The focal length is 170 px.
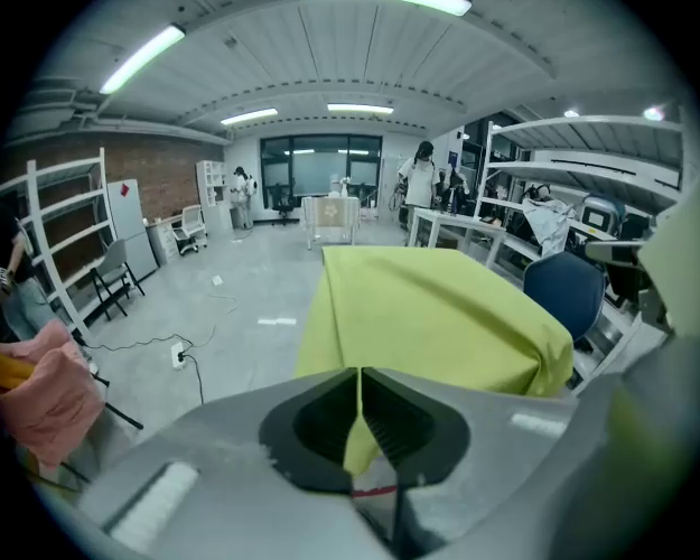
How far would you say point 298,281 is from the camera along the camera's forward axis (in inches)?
67.90

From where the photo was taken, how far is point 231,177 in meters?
3.87

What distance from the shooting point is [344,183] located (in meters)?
2.29

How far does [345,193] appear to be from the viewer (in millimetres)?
2398

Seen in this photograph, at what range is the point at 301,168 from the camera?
4153 millimetres

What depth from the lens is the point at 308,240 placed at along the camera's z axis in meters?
2.49

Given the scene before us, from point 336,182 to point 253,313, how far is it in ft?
12.94

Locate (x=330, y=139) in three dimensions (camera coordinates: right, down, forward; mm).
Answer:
(-545, -3792, 3799)

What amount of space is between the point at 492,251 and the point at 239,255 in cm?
330.8

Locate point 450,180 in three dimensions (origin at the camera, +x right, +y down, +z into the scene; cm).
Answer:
(268.1, -269.9, 374.8)

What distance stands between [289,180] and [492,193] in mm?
6485

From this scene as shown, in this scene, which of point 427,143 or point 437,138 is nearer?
point 427,143

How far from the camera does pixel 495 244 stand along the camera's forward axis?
4.447 feet

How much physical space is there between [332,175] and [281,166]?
58.00 inches

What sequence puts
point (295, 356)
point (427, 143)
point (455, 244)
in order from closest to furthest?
1. point (295, 356)
2. point (427, 143)
3. point (455, 244)

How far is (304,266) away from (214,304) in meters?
1.08

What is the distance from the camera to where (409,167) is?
6.176 ft

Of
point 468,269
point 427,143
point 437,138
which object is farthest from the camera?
point 437,138

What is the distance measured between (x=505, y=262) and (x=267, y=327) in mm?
2948

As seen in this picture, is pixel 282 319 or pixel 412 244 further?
pixel 412 244

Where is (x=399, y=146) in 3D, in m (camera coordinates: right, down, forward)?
(1.277, -3.594, 3.729)

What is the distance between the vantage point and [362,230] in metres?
3.73
